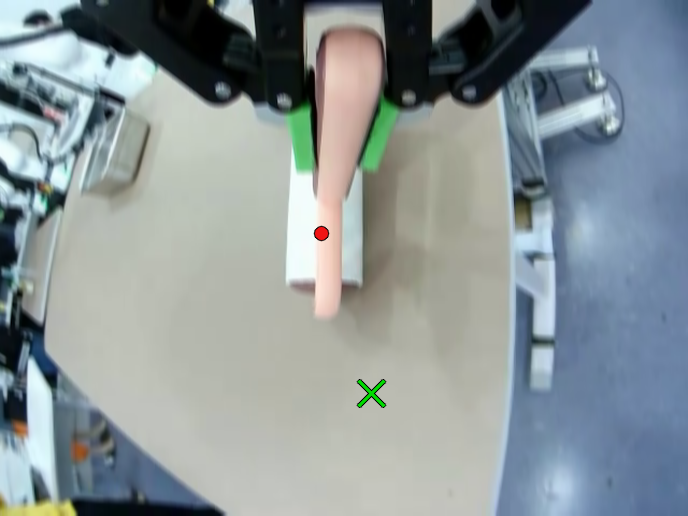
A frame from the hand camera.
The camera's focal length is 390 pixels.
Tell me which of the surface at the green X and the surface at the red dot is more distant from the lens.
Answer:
Of the surface at the green X and the surface at the red dot, the one farther from the camera is the surface at the green X.
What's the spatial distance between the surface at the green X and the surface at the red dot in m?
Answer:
The Euclidean distance from the surface at the green X to the surface at the red dot measures 0.111 metres.
